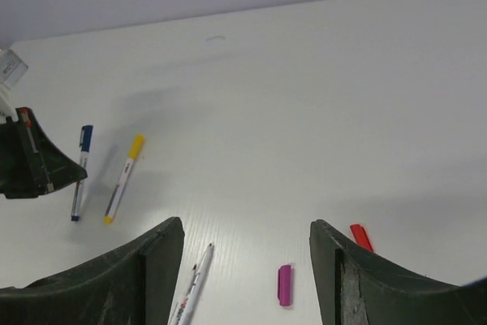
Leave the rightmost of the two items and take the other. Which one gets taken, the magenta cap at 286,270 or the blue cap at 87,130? the blue cap
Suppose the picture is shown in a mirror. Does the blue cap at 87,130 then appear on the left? no
